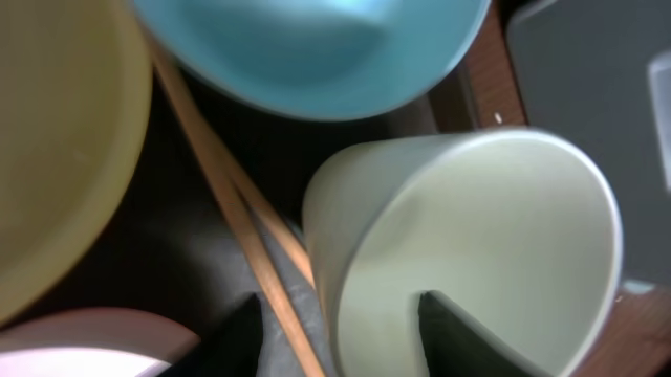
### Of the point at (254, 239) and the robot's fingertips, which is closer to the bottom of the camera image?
The robot's fingertips.

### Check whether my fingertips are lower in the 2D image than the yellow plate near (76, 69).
Yes.

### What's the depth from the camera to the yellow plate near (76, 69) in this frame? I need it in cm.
11.6 cm.

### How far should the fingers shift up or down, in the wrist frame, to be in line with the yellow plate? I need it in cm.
Up 5.8 cm.

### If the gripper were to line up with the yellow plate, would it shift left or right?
Left.

